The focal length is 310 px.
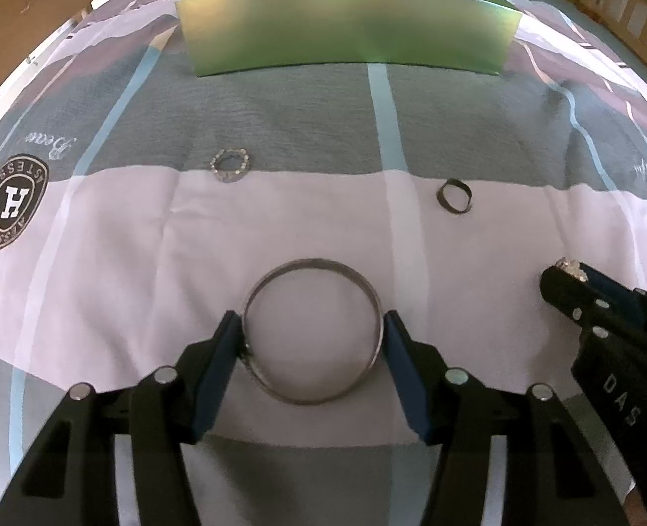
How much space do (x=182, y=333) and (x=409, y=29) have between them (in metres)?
0.24

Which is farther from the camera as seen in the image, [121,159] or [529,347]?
[121,159]

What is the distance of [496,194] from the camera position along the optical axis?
15.4 centimetres

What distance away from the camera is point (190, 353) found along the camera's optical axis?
0.09 meters

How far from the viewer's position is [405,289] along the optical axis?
5.14 inches

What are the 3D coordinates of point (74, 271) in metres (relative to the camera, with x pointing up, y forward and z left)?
(-0.008, 0.126, 0.134)

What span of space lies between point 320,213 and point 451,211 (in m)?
0.07

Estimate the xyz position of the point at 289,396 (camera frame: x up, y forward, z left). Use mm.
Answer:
(-52, 111, 13)

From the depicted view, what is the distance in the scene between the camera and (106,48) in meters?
0.24

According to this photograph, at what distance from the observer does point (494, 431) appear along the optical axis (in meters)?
0.07

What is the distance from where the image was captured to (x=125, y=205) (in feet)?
0.47

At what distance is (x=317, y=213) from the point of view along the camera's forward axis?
145mm

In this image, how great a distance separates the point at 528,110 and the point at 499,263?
16.3 cm

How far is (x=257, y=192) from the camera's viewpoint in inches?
5.90

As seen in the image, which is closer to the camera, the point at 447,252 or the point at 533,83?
the point at 447,252

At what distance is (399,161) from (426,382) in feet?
0.40
